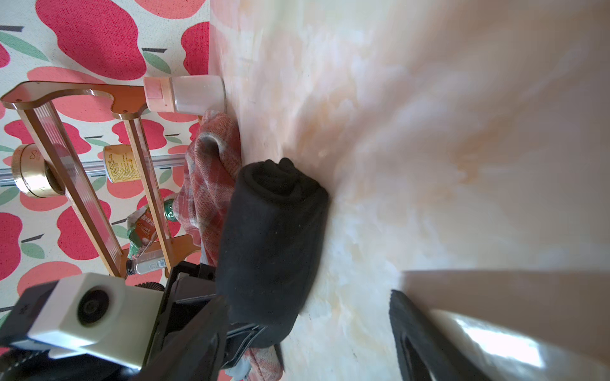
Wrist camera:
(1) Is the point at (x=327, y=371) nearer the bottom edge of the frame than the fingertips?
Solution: Yes.
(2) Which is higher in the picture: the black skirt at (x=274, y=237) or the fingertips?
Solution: The black skirt at (x=274, y=237).
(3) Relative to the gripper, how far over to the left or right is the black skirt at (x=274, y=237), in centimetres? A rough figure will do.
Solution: Left 2cm.
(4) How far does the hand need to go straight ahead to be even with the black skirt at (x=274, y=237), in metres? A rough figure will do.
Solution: 0.03m.
